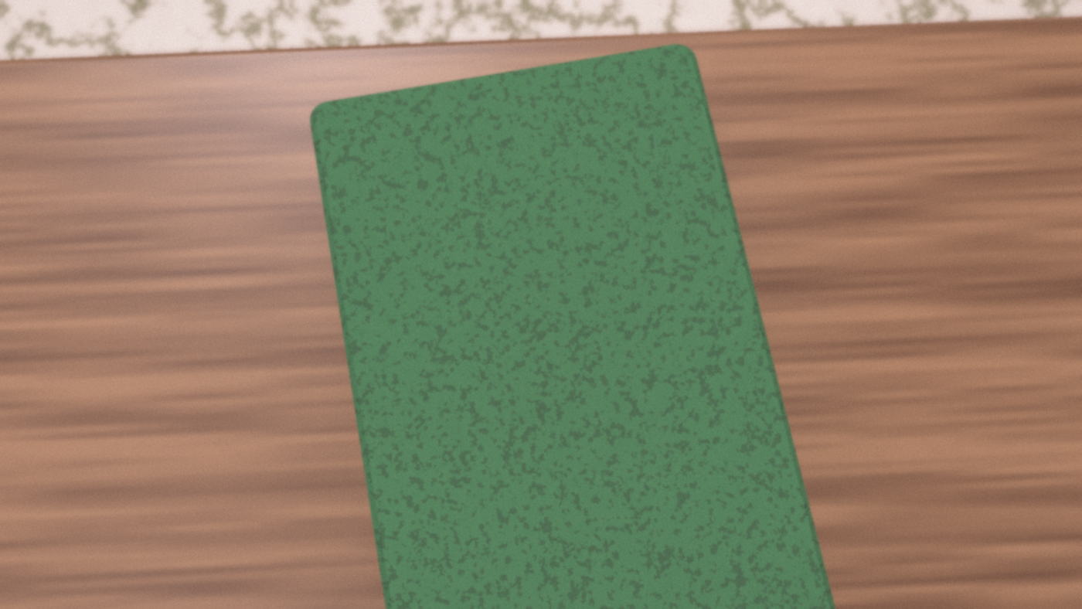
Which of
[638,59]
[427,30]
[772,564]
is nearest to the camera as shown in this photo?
[772,564]

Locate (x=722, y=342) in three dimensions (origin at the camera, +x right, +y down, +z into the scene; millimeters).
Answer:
(27, 6, 202)

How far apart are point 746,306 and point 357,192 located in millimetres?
62

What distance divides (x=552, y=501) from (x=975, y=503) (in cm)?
7.4

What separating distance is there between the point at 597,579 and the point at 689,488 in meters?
0.019

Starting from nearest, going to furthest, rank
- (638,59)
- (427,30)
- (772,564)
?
(772,564)
(638,59)
(427,30)

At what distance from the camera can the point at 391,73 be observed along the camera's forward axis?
24.0 centimetres

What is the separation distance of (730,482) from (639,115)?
6.0cm

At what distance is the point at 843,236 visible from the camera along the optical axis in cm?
23.3

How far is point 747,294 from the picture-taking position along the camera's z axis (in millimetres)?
204

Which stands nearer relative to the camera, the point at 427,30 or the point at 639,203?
the point at 639,203

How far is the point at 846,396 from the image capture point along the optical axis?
22.4 centimetres

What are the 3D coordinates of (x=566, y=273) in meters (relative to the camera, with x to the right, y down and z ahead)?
(0.004, -0.005, 0.204)

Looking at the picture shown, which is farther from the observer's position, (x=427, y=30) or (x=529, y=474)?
(x=427, y=30)

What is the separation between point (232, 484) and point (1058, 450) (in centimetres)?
13.6

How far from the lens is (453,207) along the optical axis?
0.207 m

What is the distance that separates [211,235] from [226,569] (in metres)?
0.057

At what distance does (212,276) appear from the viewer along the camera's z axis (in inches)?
8.99

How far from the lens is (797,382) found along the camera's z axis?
225mm

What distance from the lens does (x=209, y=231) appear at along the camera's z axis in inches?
9.08

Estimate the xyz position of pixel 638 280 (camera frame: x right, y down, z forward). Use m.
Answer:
(0.015, -0.004, 0.204)

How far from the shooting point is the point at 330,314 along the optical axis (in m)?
0.227
